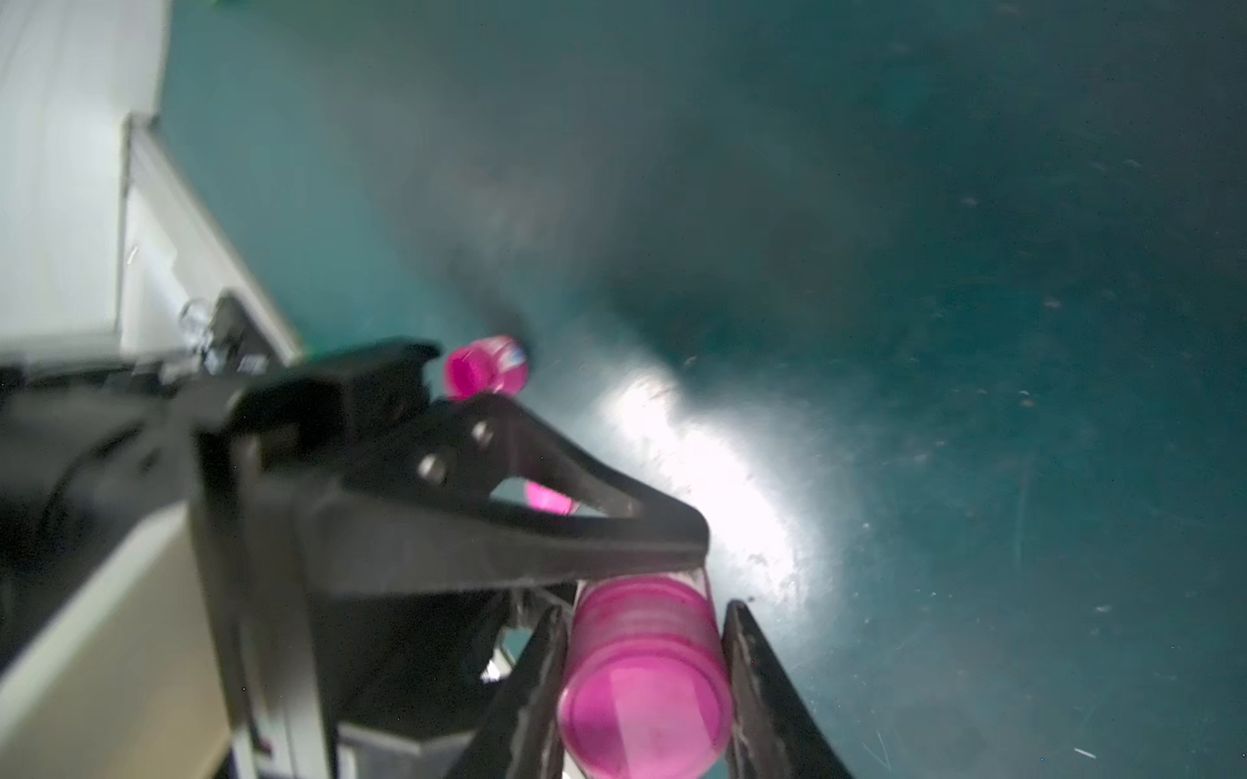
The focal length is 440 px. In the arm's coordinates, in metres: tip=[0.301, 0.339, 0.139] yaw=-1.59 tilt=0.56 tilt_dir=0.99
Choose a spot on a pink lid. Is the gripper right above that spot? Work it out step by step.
Pink lid: pixel (642, 695)
Spot straight below the gripper: (638, 629)
Offset right in the image ~ 0.009 m
Offset up in the image ~ 0.001 m
Image right, in the arm's axes = (cos(yaw), sin(yaw)) = (cos(-1.59), sin(-1.59)) = (-0.019, -1.000)
Image up, in the arm's axes = (-sin(yaw), cos(yaw)) = (1.000, -0.019)
Move = offset right * image right + offset up * image up = 0.009 * (-0.019, -1.000) + 0.001 * (1.000, -0.019) = (0.001, -0.009) m
Goal = tip + move = (0.301, 0.339) + (0.001, -0.009) = (0.302, 0.330) m
Distance to move = sqrt(0.001**2 + (-0.009)**2) = 0.009 m
Lined up (within 0.02 m)? 0.009 < 0.02, so yes
